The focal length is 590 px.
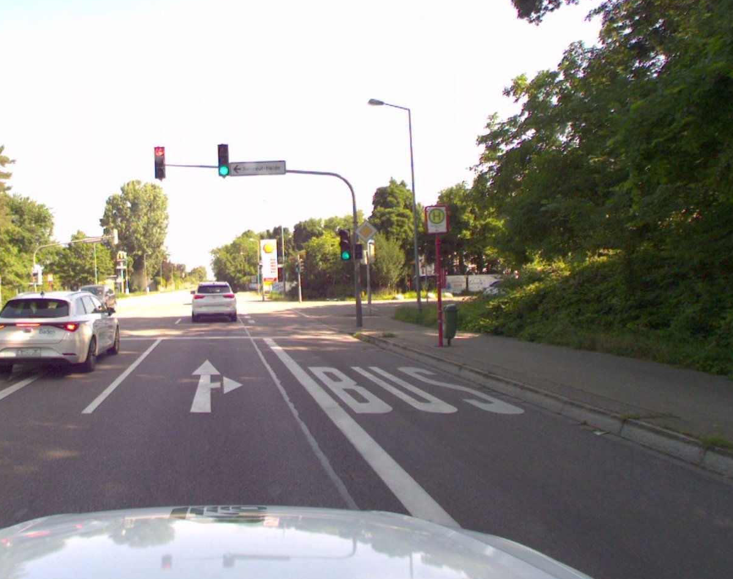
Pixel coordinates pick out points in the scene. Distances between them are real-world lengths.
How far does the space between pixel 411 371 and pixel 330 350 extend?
134 inches

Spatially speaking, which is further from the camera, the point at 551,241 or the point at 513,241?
the point at 513,241

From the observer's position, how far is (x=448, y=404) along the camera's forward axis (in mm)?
8045

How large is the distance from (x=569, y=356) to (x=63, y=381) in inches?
350

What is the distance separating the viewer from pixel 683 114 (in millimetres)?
8754

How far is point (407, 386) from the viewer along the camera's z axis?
9255 mm

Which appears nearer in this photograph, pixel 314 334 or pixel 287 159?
pixel 314 334

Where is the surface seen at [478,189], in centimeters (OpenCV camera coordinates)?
(542, -525, 3418)

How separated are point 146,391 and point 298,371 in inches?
121

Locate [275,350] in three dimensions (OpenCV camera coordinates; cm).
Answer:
(-217, 137, 1359)

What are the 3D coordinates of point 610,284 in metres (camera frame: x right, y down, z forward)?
(4.93, -0.11, 14.59)

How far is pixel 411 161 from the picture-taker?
24.3 m

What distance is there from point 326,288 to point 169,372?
39.7 meters

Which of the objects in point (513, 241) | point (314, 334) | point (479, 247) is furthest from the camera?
point (479, 247)

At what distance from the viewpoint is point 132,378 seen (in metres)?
8.94

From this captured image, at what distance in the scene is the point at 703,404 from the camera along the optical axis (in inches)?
302

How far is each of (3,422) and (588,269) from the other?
13874mm

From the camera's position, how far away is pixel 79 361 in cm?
924

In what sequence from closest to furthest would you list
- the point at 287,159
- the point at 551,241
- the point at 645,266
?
the point at 645,266, the point at 287,159, the point at 551,241

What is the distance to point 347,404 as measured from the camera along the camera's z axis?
7.73m

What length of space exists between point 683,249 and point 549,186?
49.9 feet

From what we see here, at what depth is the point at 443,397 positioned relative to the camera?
8.48 m

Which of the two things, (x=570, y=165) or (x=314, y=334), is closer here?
(x=314, y=334)
